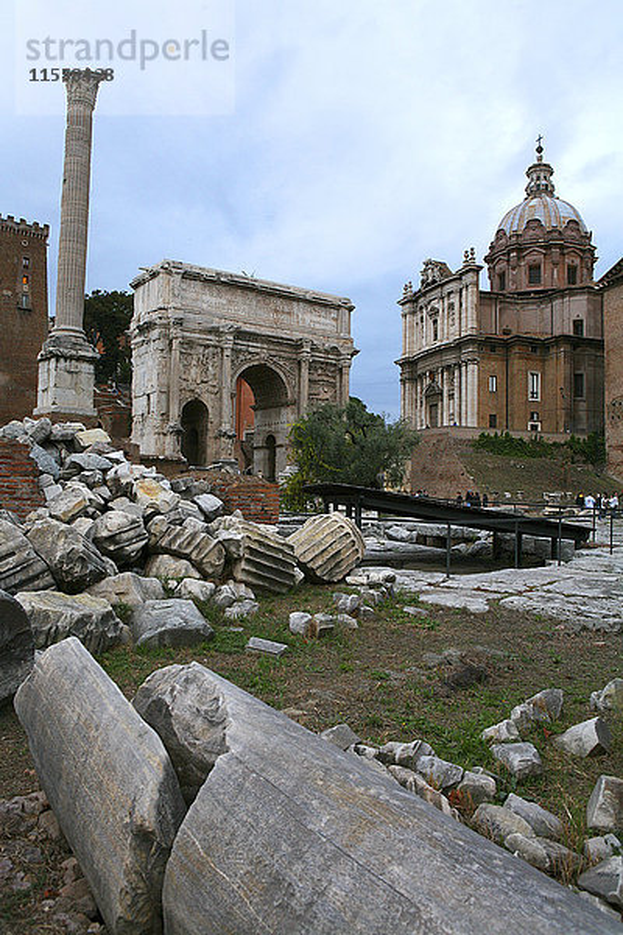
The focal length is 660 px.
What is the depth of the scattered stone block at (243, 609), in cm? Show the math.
Opposite edges: (223, 615), (259, 604)
Physical size: about 34.5 cm
Apparent size = sqrt((259 - 223)^2 + (615 - 604)^2) = 38 px
Depth = focal length * physical size / apparent size = 660 * 34.5 / 38 = 599.2 cm
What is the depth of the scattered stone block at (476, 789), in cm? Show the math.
Opposite edges: (456, 790), (496, 790)
Physical size: about 16.1 cm
Apparent size = 496 - 456 = 40 px
Depth = focal length * physical size / apparent size = 660 * 16.1 / 40 = 265.7 cm
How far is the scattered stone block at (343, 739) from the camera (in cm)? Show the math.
Opposite edges: (324, 730), (354, 748)
Physical size: about 15.8 cm
Apparent size = sqrt((354 - 324)^2 + (748 - 730)^2) = 35 px
Depth = focal length * physical size / apparent size = 660 * 15.8 / 35 = 297.9 cm
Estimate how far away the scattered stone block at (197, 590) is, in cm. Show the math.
Opposite edges: (177, 586), (214, 594)
Physical size: about 35.8 cm
Apparent size = sqrt((214 - 177)^2 + (594 - 586)^2) = 38 px
Depth = focal length * physical size / apparent size = 660 * 35.8 / 38 = 621.8 cm
